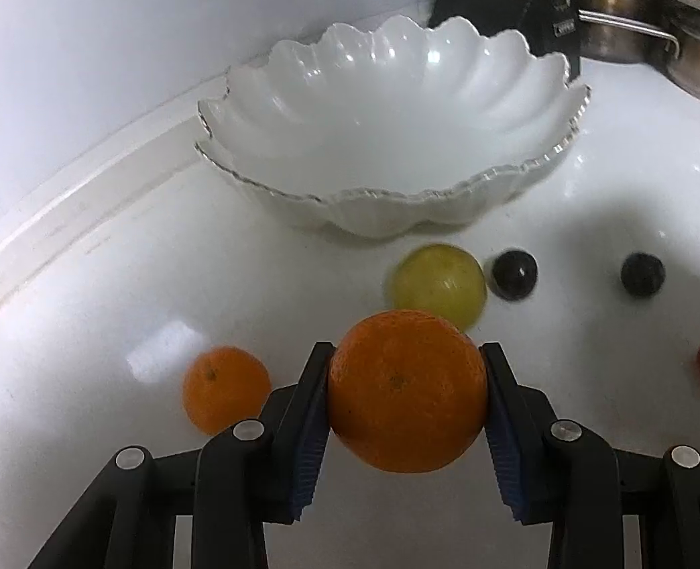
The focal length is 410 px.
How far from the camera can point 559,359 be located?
7.56 inches

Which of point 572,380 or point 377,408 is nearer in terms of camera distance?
point 377,408

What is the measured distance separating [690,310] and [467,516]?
17.9cm

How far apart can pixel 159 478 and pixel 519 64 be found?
36.9 cm

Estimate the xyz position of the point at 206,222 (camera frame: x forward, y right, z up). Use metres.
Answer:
(0.304, -0.112, 0.046)

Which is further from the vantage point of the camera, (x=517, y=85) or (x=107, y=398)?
(x=517, y=85)

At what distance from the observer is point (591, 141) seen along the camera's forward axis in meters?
0.296

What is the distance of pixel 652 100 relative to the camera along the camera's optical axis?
330 mm

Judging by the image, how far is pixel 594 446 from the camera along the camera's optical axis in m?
0.064

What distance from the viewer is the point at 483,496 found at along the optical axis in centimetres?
16.0

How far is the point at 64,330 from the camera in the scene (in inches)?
10.31

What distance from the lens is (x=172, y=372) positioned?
22.7 centimetres

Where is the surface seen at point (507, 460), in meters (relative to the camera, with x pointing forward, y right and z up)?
(0.076, 0.031, -0.037)

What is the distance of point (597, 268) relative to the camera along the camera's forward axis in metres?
0.219

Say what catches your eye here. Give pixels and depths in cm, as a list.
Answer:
- white bowl [391,128]: 32.8 cm
- large orange [408,390]: 9.2 cm
- bench [646,195]: 24.8 cm

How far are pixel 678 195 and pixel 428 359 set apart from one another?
0.292 m

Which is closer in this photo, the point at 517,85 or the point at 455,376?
the point at 455,376

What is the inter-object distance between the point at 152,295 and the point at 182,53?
0.693 ft
